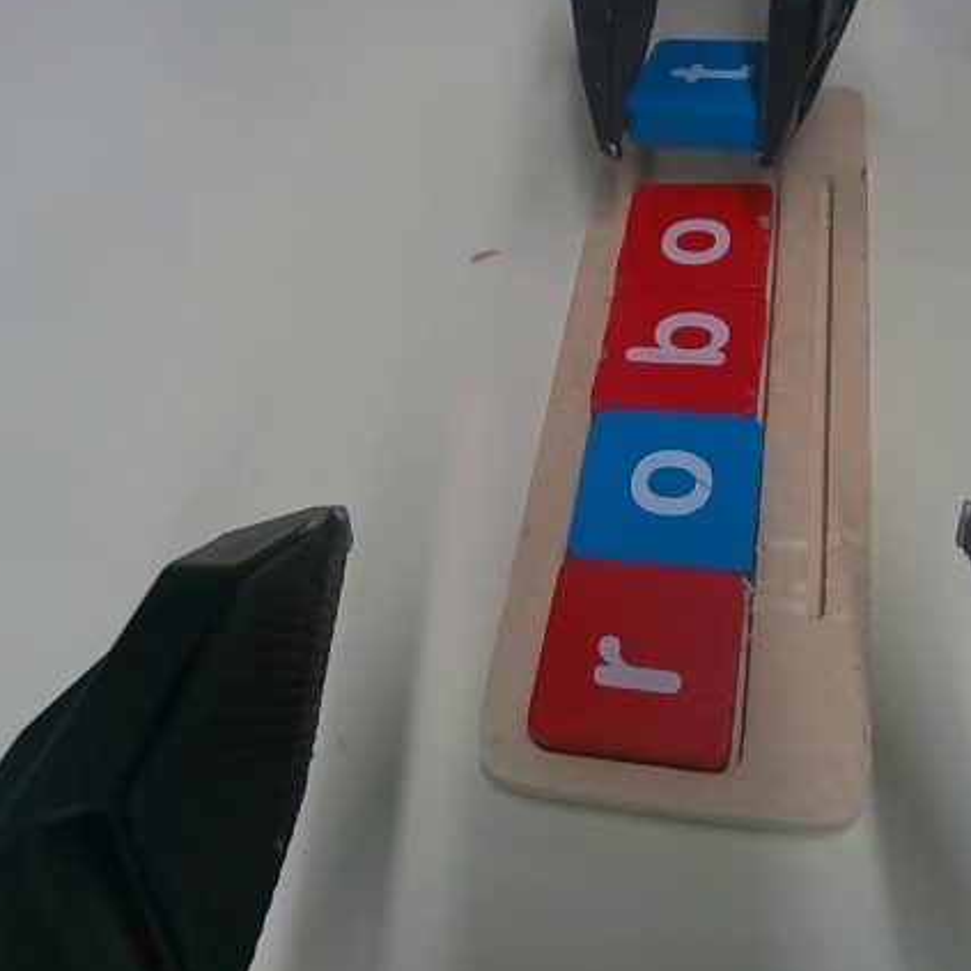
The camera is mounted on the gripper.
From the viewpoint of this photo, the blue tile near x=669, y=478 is 143 mm away.
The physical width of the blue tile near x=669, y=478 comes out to 28 mm.
